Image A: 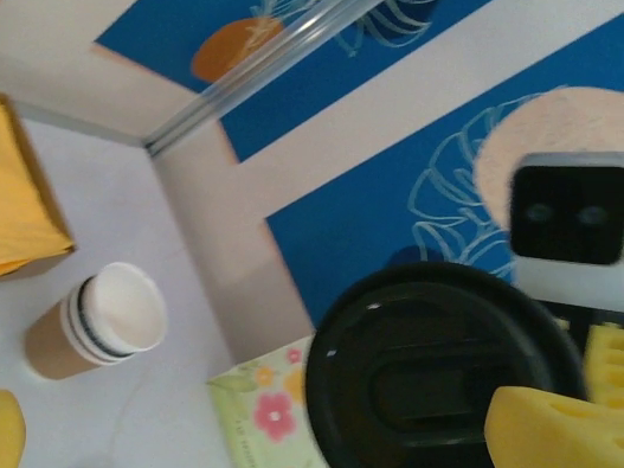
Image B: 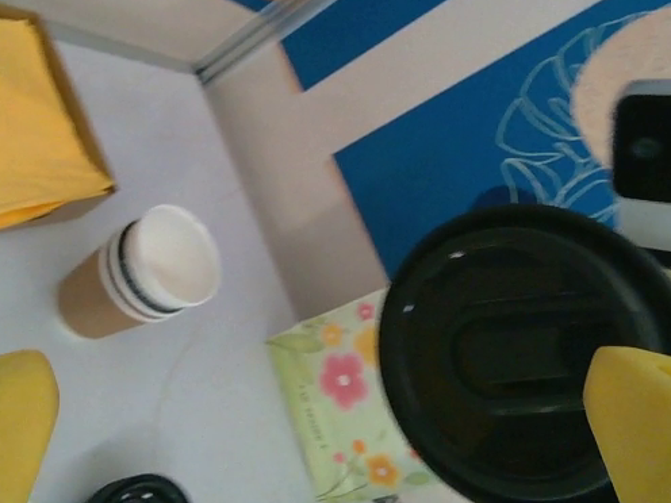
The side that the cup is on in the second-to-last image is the left.
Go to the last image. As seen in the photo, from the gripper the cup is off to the left.
